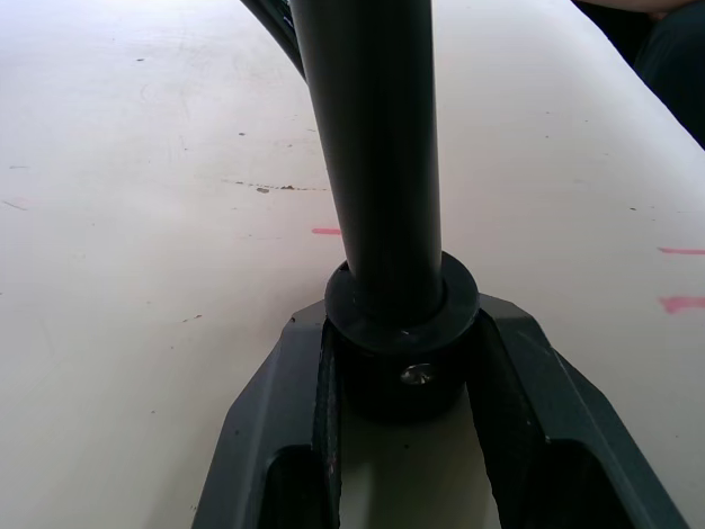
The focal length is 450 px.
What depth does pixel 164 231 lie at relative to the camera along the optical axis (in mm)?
132

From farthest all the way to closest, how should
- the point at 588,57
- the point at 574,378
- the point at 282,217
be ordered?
the point at 588,57, the point at 282,217, the point at 574,378

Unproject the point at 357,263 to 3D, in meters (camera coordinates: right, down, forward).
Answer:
(0.001, 0.000, 0.073)

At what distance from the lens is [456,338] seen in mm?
73

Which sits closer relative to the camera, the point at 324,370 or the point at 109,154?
the point at 324,370

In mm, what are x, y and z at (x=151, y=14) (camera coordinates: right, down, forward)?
(-129, -161, 281)

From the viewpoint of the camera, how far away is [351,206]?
0.066m

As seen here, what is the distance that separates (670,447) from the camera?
0.087m

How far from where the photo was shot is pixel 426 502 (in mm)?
81

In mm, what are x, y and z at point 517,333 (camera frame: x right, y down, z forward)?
(27, 11, 72)

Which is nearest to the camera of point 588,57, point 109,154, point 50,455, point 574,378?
point 574,378

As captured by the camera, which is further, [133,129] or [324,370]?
[133,129]

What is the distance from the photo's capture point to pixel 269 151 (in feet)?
0.549

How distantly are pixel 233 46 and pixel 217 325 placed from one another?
0.197 metres

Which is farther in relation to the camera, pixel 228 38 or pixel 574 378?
pixel 228 38

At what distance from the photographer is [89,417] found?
91 millimetres

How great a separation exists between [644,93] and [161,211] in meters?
0.215

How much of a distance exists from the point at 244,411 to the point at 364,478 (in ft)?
0.109

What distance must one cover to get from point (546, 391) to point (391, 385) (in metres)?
0.026

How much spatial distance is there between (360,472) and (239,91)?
17.8cm

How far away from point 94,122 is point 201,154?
0.058 meters

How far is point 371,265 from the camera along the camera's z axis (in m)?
0.071

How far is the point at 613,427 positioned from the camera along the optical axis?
6.1 centimetres
